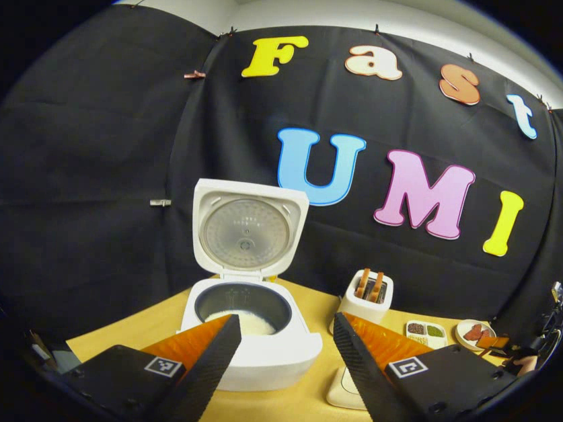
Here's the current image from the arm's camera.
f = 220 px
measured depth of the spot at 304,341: 26 centimeters.
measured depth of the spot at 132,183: 72 centimeters.
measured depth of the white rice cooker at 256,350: 24 centimeters.
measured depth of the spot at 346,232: 72 centimeters.
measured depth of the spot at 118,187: 67 centimeters.
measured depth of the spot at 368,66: 61 centimeters.
